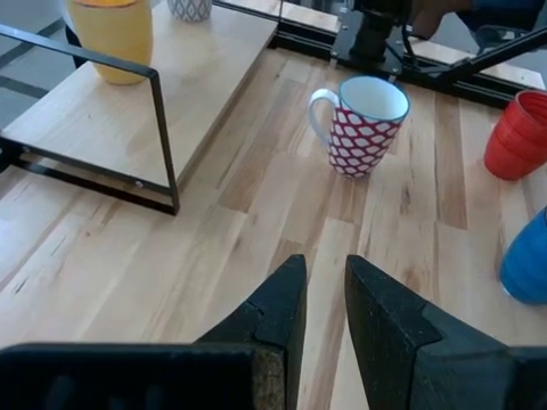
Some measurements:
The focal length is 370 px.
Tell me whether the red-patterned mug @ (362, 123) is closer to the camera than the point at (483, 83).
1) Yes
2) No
1

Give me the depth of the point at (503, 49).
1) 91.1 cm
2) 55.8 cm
2

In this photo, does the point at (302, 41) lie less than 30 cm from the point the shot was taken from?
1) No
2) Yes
1

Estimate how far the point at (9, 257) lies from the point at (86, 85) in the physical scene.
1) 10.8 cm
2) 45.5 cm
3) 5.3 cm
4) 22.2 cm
4

